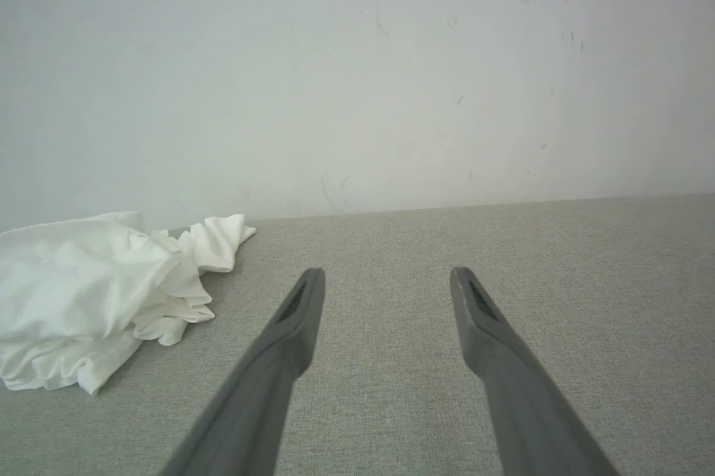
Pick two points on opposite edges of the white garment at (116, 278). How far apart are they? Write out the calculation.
Actual size ≈ 13.1 cm
Edges: (116, 213), (116, 369)
Apparent size = 369 - 213 = 156 px
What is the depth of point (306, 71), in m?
0.484
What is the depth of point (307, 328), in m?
0.079
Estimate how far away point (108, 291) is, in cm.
23.7
